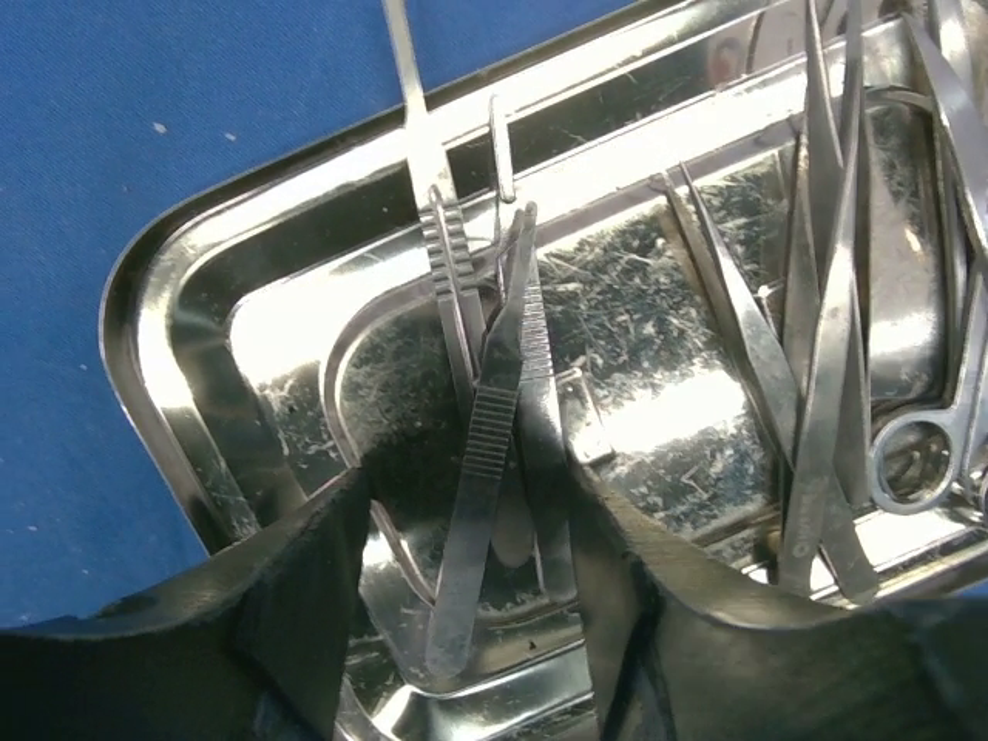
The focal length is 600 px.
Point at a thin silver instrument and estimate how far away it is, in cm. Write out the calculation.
Pixel: (491, 420)
Opposite edges: (442, 675), (532, 204)
Apparent size = √((532 - 442)² + (675 - 204)²) = 480 px
Actual size ≈ 12.1 cm
Distance = focal length × actual size / apparent size = 600 × 12.1 / 480 = 15.1 cm
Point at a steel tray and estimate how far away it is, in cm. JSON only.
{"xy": [272, 335], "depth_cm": 14.1}
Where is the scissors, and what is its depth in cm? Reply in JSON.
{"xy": [959, 420], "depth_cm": 15.5}
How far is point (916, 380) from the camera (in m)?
0.154
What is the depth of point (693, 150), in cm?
14.1
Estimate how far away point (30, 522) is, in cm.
14.5
